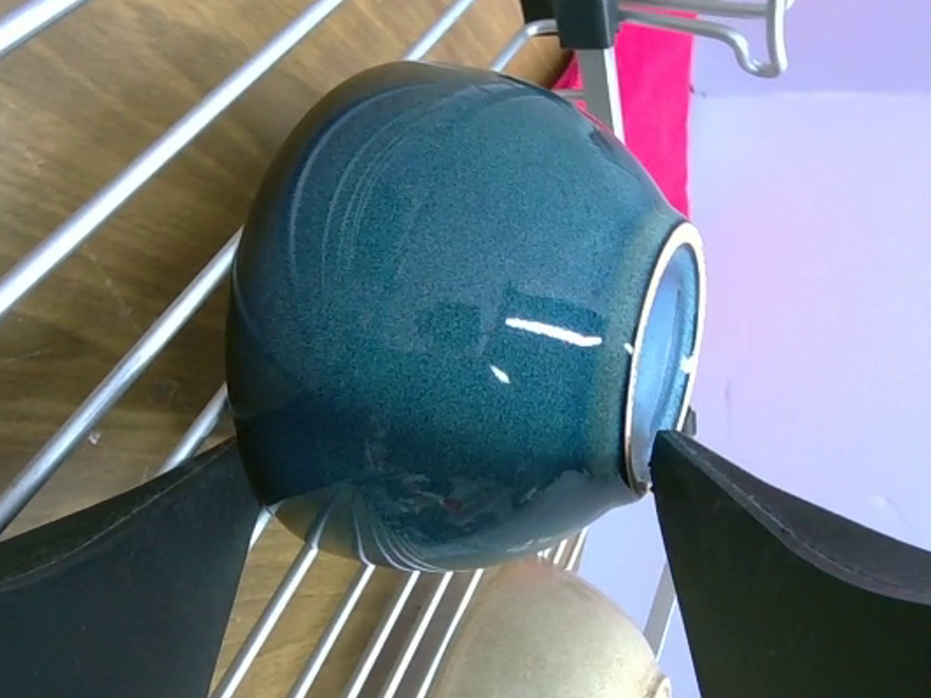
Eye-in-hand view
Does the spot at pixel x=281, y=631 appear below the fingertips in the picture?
Yes.
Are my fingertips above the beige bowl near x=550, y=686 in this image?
Yes.
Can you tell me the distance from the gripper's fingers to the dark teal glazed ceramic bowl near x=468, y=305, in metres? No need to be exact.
0.05 m.
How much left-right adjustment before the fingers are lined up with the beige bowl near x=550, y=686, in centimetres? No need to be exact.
Right 3 cm.
